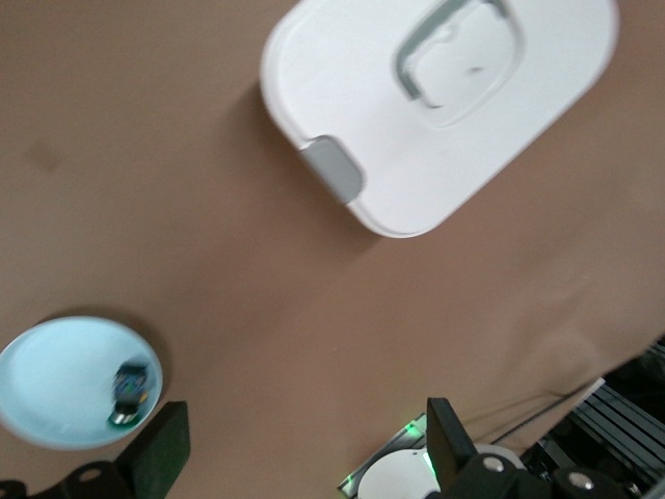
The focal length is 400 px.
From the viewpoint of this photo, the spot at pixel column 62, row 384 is 20 inches away.
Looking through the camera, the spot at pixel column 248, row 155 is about 19 inches away.
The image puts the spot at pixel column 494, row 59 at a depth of 15 inches.
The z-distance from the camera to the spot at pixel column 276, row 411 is 24 inches.
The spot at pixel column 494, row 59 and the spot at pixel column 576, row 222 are 15 inches apart.
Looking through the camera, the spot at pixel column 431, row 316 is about 25 inches away.
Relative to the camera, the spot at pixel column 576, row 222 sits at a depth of 26 inches.
